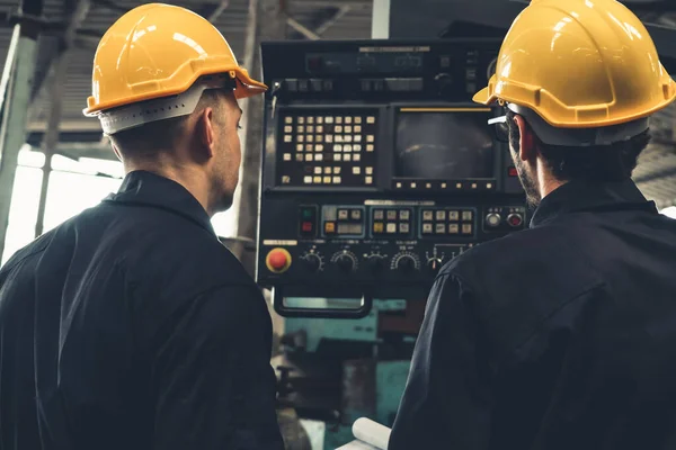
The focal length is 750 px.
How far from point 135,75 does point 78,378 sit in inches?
18.6

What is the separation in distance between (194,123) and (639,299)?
0.64 meters

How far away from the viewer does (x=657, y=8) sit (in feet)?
8.29

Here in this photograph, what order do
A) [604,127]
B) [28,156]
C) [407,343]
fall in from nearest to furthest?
[604,127], [407,343], [28,156]

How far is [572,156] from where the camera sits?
0.96 metres

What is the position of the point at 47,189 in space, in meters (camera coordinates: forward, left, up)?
(5.21, 2.01, 0.25)

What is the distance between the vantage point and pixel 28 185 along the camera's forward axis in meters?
6.88

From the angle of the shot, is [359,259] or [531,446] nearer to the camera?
[531,446]

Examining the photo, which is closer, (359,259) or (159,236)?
(159,236)

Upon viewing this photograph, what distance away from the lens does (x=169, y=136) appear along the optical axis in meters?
1.06

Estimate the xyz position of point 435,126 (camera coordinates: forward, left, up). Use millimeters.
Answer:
(1554, -201, 203)

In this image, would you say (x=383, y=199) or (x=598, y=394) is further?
(x=383, y=199)

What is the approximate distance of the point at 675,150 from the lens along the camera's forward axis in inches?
268

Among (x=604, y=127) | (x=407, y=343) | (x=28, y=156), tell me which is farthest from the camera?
(x=28, y=156)

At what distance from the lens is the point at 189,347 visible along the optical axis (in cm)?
86

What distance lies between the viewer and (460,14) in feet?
5.43

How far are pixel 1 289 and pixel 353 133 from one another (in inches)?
30.7

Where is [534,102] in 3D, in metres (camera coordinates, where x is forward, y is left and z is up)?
(1.00, -0.26, 0.16)

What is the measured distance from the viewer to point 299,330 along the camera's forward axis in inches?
71.7

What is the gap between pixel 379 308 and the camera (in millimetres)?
1771

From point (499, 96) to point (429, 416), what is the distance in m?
0.46

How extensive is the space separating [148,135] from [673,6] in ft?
6.96

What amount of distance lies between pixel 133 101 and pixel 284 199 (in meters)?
0.52
